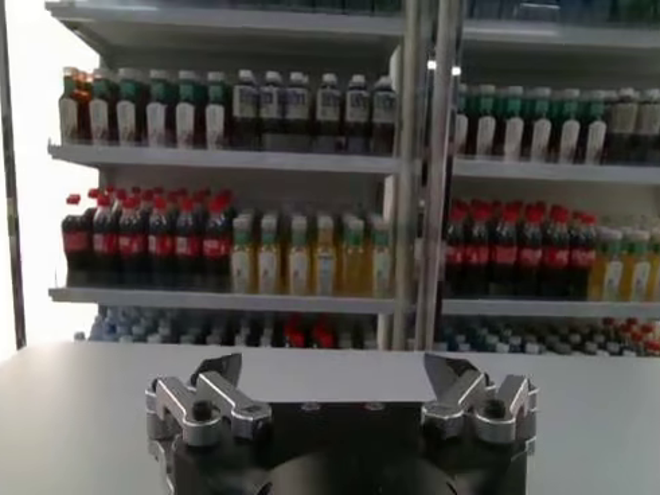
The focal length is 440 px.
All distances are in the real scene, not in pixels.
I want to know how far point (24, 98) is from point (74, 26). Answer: 65.9 cm
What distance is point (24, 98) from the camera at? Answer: 159.8 cm
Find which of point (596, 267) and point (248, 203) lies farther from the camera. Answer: point (248, 203)
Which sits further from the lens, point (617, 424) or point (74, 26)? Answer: point (74, 26)
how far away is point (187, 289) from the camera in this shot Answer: 112.0 cm
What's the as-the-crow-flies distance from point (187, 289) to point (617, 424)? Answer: 93.4 cm
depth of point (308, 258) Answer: 114.1 cm
